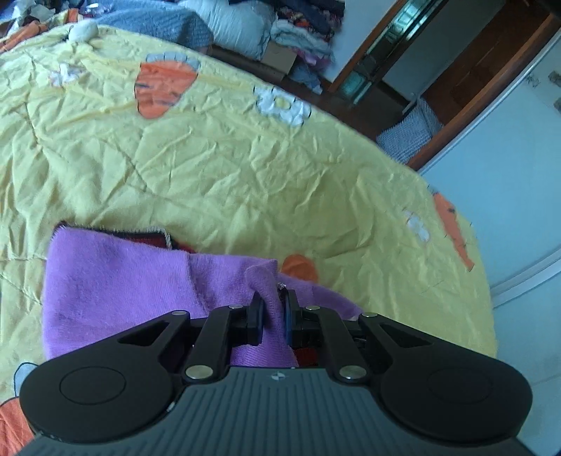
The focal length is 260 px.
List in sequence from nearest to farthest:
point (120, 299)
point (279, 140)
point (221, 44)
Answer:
point (120, 299)
point (279, 140)
point (221, 44)

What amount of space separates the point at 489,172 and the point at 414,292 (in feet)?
3.043

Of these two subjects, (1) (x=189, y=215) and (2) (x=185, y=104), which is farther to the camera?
(2) (x=185, y=104)

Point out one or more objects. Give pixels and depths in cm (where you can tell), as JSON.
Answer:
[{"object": "small purple garment", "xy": [116, 277], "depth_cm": 14.1}, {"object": "yellow quilt", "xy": [245, 168], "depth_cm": 26.6}, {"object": "doorway", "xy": [421, 70], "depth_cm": 256.9}, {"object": "white cabinet", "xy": [519, 175]}]

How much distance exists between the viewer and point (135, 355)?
0.061 m

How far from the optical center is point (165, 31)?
45.4 cm

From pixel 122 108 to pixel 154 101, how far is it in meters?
0.041

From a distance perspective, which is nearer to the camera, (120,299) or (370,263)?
(120,299)

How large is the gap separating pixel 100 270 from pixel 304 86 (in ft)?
6.611

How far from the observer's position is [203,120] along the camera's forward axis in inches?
10.88

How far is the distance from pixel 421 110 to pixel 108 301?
1.782 metres

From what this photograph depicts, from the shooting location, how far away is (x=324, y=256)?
0.847ft

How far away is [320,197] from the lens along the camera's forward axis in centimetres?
29.3

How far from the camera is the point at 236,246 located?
0.220 m

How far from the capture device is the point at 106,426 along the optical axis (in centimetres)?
3.6

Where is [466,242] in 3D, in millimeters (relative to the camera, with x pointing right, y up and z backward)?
(400, -10, -452)

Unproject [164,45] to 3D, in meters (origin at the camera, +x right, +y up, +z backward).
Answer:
(-0.195, 0.333, -0.334)

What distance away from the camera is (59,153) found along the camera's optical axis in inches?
7.00
